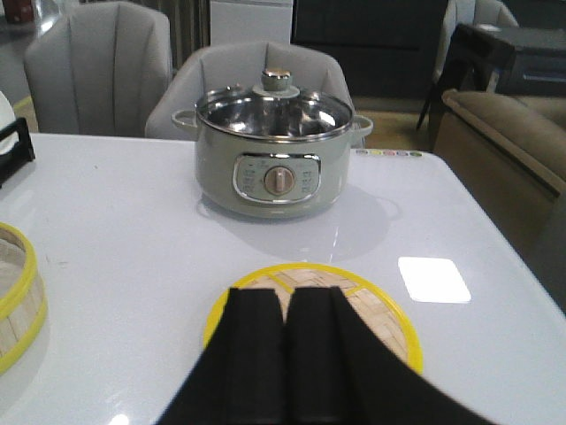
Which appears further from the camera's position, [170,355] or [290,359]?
[170,355]

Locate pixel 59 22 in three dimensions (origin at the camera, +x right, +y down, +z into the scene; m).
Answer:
(-0.704, -0.573, 1.403)

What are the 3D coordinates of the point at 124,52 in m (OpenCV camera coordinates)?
(-0.511, -0.490, 1.439)

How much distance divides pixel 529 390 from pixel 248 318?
439 mm

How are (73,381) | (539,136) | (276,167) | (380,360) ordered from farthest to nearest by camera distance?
(539,136), (276,167), (73,381), (380,360)

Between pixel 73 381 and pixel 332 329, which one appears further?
pixel 73 381

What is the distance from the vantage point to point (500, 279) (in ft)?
1.870

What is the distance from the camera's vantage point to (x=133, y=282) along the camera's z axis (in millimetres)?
519

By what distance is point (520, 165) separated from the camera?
4.031 feet

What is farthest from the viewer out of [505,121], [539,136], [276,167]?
[505,121]

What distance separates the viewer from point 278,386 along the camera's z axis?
8.2cm

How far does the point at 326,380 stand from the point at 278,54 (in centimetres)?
98.5

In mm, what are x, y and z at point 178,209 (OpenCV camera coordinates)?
(-155, 11, 661)

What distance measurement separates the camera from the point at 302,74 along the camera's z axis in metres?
0.987

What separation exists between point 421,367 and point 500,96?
134.1 cm

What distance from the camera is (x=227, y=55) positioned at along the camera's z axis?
99.9 cm

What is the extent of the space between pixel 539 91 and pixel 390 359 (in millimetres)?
1923

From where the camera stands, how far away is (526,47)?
1.623 meters

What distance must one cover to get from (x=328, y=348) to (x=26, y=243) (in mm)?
466

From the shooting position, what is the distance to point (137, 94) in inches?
57.04

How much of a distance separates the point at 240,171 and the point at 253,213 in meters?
0.070

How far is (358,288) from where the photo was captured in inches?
19.62

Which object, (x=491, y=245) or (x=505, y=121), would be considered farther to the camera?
(x=505, y=121)
